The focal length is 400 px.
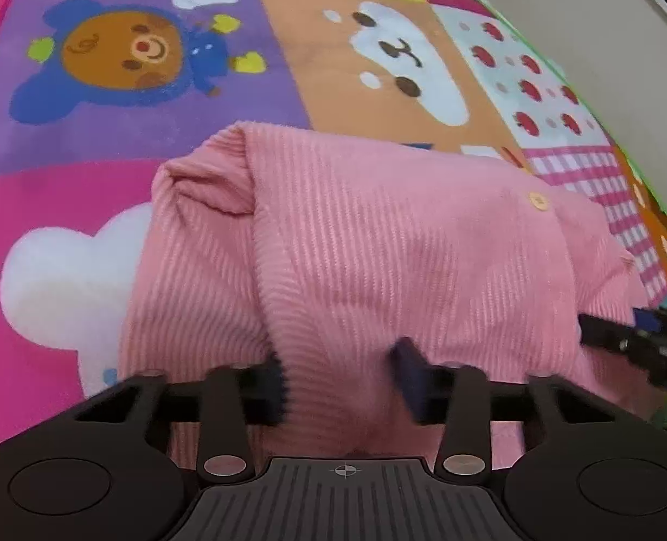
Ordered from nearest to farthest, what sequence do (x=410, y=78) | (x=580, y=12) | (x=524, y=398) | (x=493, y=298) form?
(x=524, y=398) → (x=493, y=298) → (x=410, y=78) → (x=580, y=12)

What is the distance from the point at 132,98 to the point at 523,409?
0.226 meters

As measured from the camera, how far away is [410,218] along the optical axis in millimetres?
161

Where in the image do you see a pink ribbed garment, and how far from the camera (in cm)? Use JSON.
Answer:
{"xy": [386, 245], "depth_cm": 15.2}

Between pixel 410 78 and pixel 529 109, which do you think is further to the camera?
pixel 529 109

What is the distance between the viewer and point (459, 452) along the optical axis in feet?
0.215

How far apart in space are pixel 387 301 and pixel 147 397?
0.091m

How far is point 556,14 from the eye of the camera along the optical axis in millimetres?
1131

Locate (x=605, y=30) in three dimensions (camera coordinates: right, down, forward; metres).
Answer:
(0.984, -0.862, 1.021)

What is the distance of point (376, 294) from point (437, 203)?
0.173 ft

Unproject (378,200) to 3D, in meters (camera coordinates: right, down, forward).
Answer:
(0.018, -0.028, 0.160)

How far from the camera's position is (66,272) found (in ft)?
0.473

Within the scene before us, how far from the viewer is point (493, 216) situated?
177mm

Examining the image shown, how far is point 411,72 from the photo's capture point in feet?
0.969

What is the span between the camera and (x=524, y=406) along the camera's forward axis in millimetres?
88

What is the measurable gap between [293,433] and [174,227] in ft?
0.279

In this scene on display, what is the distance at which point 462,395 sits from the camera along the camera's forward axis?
0.286 feet

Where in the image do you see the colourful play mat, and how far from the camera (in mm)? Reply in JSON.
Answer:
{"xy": [125, 55], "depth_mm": 196}

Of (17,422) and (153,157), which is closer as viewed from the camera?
(17,422)
